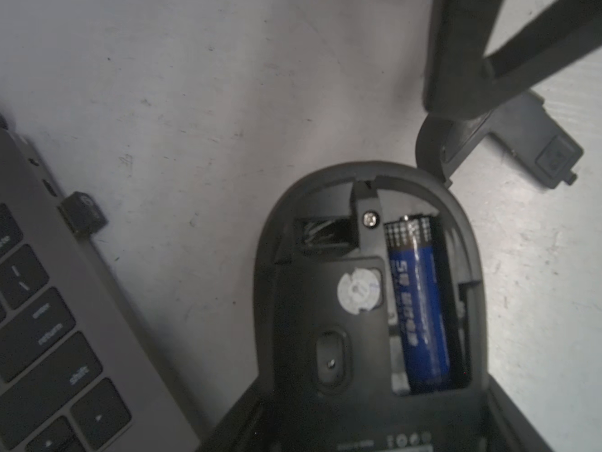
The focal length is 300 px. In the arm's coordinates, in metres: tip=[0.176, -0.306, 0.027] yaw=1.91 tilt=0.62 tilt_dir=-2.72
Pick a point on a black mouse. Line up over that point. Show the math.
Black mouse: at (367, 293)
Spot straight below the gripper: (347, 371)
Offset right in the image ≈ 0.007 m
Offset up in the image ≈ 0.024 m
Image right, in the arm's axes = (cos(yaw), sin(yaw)) = (cos(1.91), sin(1.91)) = (-0.333, 0.943)
Image up, in the arm's axes = (-sin(yaw), cos(yaw)) = (-0.943, -0.333)
Move = offset right × image right + offset up × image up = 0.007 × (-0.333, 0.943) + 0.024 × (-0.943, -0.333) = (-0.025, -0.001) m
Target = tip + move = (0.176, -0.306) + (-0.025, -0.001) = (0.151, -0.307) m
Length of the move = √((-0.025)² + (-0.001)²) = 0.025 m
Already lined up (within 0.02 m)? 0.025 ≥ 0.02, so no
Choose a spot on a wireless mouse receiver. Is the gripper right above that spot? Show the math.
Wireless mouse receiver: at (83, 212)
Spot straight below the gripper: (347, 371)
Offset right in the image ≈ -0.101 m
Offset up in the image ≈ 0.048 m
Image right, in the arm's axes = (cos(yaw), sin(yaw)) = (cos(1.91), sin(1.91)) = (-0.333, 0.943)
Image up, in the arm's axes = (-sin(yaw), cos(yaw)) = (-0.943, -0.333)
Move = offset right × image right + offset up × image up = -0.101 × (-0.333, 0.943) + 0.048 × (-0.943, -0.333) = (-0.012, -0.111) m
Target = tip + move = (0.176, -0.306) + (-0.012, -0.111) = (0.164, -0.417) m
Length of the move = √((-0.012)² + (-0.111)²) = 0.112 m
Lined up (within 0.02 m)? 0.112 ≥ 0.02, so no
